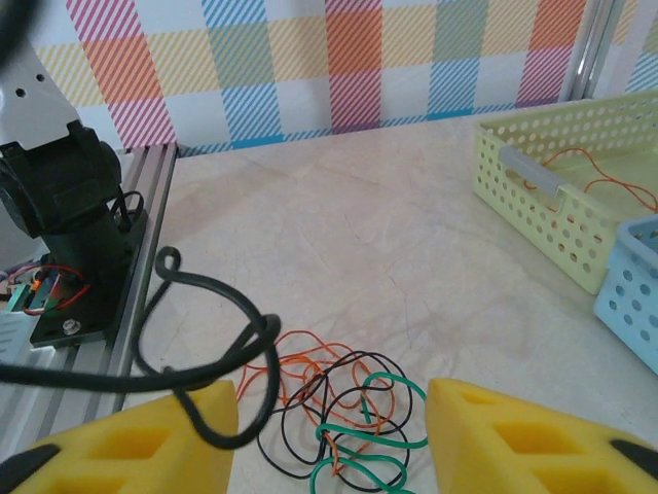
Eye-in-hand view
- Would you say the blue basket near x=627, y=303 is left or right of the gripper?
= right
- How far must the end effector move forward until its tips are level with the blue basket near x=627, y=303 in meters? A rough figure will do. Number only.
= 0.17
